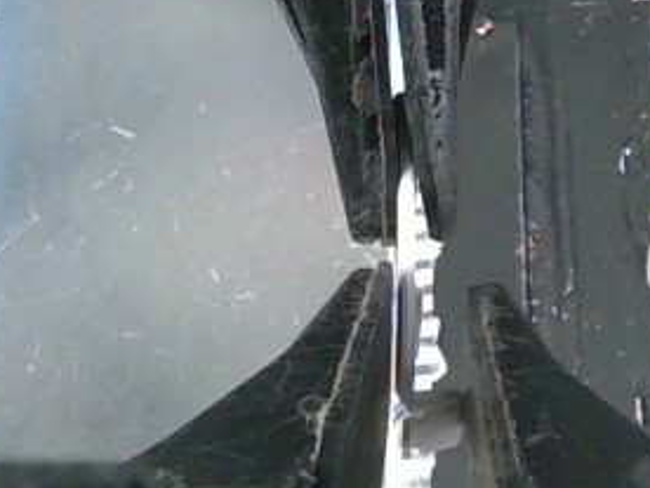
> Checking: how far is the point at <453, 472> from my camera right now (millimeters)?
about 390 millimeters
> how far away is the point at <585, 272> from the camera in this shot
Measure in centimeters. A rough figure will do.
about 38 centimeters
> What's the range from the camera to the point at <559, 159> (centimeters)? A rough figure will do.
about 39 centimeters
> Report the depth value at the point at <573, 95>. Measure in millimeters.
about 397 millimeters
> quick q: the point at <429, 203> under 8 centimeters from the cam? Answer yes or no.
no
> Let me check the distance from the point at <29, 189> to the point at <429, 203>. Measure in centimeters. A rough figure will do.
about 50 centimeters
